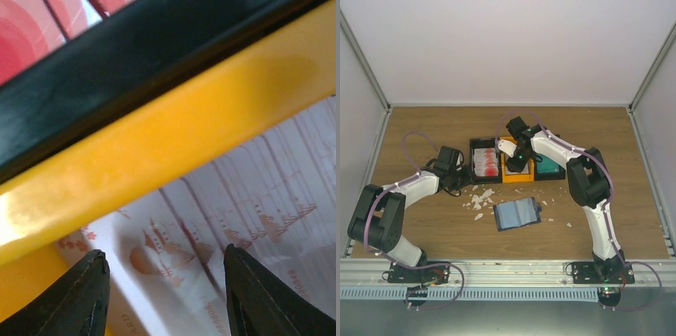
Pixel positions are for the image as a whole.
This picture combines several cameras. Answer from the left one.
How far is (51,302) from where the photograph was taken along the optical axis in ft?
0.20

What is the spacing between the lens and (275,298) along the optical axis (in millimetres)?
61

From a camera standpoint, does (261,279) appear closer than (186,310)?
Yes

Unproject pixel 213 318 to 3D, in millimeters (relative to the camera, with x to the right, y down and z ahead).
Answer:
(17, 57, 103)

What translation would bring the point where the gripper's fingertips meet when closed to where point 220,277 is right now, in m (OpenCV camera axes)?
(0.019, 0.006, 0.004)

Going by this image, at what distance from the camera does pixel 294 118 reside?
0.09 metres

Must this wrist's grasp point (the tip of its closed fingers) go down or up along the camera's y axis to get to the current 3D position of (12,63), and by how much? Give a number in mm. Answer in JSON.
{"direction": "up", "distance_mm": 72}

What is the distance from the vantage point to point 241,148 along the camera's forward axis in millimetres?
92

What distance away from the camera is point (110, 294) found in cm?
11.0

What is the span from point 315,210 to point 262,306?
4.5 centimetres

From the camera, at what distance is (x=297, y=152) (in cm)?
9.2

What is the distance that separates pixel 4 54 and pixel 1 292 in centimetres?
8.2

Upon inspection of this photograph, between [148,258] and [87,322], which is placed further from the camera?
[148,258]

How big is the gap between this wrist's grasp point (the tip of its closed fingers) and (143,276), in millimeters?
15

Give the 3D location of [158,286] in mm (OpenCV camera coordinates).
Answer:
(-4, 45, 104)

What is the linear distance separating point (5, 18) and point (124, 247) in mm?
94

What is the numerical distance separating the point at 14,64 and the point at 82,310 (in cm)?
8.7

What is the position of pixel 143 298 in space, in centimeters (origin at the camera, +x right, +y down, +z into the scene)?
(-0.9, 5.1, 10.7)

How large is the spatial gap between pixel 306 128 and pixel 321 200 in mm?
26

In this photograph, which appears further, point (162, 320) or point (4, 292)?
point (162, 320)

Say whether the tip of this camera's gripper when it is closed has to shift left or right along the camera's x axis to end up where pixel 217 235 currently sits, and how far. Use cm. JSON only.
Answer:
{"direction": "right", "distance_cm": 1.8}

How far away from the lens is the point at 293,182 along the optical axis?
0.09 m

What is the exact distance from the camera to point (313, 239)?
9.7 cm

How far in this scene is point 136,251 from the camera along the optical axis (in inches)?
4.01

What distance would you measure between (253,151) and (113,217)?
5.5cm
